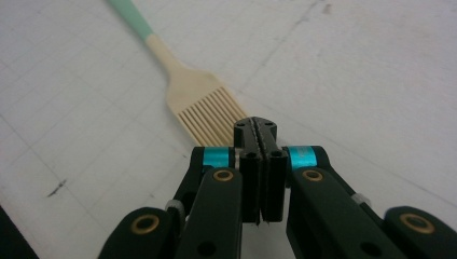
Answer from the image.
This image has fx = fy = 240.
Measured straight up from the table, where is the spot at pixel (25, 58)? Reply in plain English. It's 0.0 cm up.
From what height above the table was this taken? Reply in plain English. The camera is at 10.9 cm.
